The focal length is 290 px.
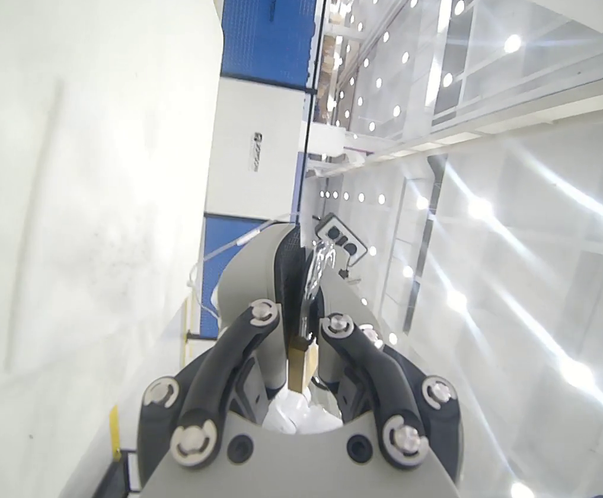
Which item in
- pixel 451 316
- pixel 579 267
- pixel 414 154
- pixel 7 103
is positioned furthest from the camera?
pixel 414 154

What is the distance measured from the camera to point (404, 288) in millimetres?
7447

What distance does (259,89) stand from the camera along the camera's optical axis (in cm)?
273.2

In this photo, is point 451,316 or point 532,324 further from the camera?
point 451,316

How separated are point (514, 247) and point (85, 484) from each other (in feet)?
21.127

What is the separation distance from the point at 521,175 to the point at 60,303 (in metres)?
6.438

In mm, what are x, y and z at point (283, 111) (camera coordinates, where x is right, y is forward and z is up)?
(-175, 2796, 1352)

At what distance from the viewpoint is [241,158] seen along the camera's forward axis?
2.878 metres

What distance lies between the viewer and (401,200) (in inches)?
291.86

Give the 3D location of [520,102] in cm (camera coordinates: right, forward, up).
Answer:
(375.3, 459.0, 250.0)

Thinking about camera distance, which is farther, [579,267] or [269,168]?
[579,267]

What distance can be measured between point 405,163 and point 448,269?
9.507 ft

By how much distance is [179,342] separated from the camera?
10.106ft

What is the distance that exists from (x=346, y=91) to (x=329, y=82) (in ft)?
1.855

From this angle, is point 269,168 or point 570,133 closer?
point 269,168

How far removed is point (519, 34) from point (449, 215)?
11.353 feet

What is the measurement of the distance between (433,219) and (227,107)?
5.506m

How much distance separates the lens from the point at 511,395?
511.5 centimetres

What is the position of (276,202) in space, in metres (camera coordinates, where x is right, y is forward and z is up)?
(-0.270, 3.038, 0.492)

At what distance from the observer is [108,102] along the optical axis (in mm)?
238

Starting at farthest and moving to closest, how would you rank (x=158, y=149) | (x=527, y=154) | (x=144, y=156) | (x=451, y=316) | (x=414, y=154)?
(x=414, y=154), (x=451, y=316), (x=527, y=154), (x=158, y=149), (x=144, y=156)

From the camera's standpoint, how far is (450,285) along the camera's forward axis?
245.75 inches

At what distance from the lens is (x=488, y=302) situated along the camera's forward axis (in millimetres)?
5508
